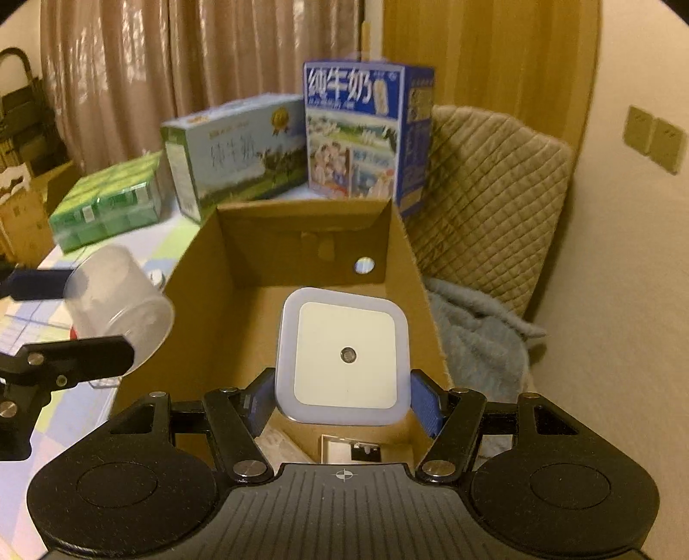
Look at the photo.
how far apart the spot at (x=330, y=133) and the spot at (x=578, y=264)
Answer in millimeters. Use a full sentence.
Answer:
The segment joining the spot at (x=330, y=133) and the spot at (x=578, y=264) has a length of 642 mm.
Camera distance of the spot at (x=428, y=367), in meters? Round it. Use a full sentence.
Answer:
The spot at (x=428, y=367) lies at roughly 0.22 m from the camera.
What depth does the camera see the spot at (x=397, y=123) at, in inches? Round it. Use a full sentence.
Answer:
The distance between the lens and the spot at (x=397, y=123) is 17 in.
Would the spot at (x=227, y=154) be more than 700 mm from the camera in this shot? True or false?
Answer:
false
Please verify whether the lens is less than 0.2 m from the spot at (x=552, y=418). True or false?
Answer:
true
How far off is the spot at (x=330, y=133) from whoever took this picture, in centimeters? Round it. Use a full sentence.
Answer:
Seen from the camera, the spot at (x=330, y=133) lies at a depth of 53 cm.
